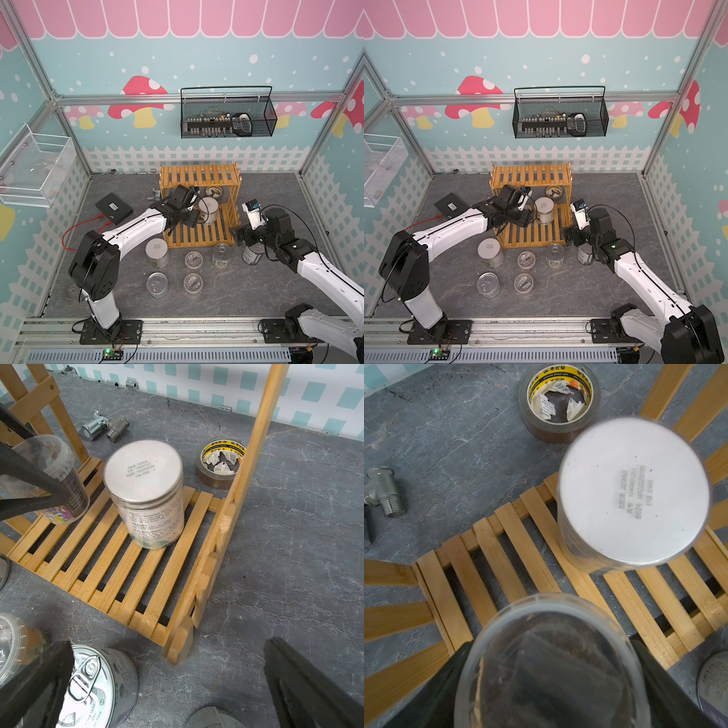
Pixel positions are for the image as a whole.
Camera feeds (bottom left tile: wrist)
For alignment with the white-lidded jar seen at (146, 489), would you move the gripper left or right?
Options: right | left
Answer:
left
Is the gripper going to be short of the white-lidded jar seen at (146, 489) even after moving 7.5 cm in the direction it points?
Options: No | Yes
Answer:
Yes
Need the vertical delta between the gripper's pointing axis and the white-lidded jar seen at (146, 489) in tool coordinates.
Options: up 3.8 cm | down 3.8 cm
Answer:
up 3.8 cm
